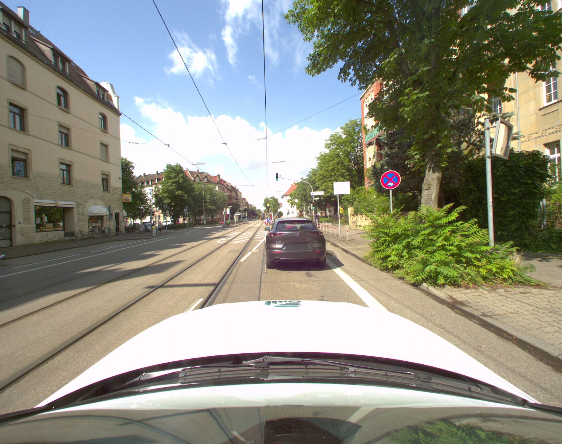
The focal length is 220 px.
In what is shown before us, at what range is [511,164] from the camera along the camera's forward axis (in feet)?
22.0

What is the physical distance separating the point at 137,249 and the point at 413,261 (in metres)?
14.3

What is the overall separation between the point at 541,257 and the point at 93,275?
41.6 feet

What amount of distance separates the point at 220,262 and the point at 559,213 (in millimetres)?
13547

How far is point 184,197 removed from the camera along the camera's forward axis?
4475cm

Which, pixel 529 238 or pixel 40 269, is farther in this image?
pixel 40 269

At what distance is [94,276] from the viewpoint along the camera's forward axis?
662cm

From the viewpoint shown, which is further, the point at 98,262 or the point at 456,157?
the point at 456,157

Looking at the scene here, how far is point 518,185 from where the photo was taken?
6700 mm

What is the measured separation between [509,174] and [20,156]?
2865cm

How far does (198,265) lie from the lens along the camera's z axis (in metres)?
7.54

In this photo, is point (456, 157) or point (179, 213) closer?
point (456, 157)

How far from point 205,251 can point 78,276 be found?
15.3 ft

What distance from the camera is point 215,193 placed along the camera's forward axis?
74.1m

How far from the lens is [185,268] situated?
7.09 m

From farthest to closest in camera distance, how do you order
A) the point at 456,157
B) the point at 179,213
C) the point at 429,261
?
the point at 179,213, the point at 456,157, the point at 429,261

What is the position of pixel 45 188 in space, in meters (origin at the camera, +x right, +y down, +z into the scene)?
(-19.57, -2.75, 18.51)

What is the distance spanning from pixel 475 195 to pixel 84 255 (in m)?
18.7

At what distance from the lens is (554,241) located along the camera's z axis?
6.89m

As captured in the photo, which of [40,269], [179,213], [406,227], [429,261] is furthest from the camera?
[179,213]

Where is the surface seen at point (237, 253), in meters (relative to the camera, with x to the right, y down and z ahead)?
(-1.85, 1.32, 9.61)

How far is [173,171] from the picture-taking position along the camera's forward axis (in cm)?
4524

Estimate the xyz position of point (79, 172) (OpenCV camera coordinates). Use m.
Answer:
(-19.86, -4.84, 21.90)
